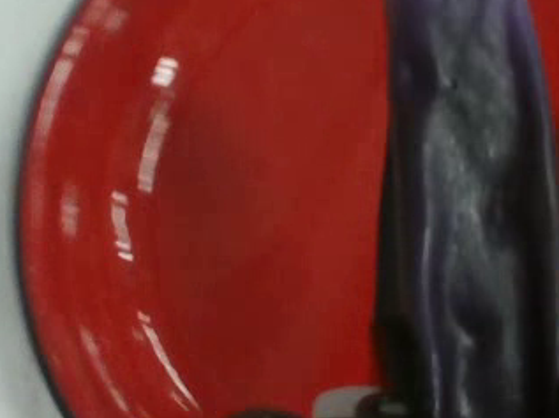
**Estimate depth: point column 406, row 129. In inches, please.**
The depth is 6.6 inches.

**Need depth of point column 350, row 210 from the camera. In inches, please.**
It's about 12.9 inches away.

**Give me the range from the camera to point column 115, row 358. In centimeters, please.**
I'd estimate 30.9 centimeters.

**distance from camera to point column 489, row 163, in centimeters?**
Its depth is about 16.6 centimeters.

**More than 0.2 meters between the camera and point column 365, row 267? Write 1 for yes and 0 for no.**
1

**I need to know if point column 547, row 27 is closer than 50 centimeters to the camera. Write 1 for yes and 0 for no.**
1

